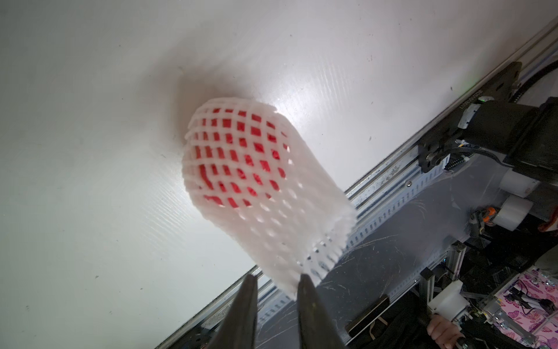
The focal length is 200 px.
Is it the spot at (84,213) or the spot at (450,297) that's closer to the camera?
The nearer one is the spot at (84,213).
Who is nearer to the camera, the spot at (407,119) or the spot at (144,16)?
The spot at (144,16) is nearer the lens.
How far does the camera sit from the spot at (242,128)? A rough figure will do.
Around 11 centimetres.
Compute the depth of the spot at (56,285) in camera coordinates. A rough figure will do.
That's 17 centimetres.
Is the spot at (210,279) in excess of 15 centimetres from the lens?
Yep.
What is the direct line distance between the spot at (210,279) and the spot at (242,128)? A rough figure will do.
They're about 21 centimetres apart.
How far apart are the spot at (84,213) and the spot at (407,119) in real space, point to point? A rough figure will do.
approx 36 centimetres
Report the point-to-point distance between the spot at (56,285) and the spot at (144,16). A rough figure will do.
roughly 22 centimetres
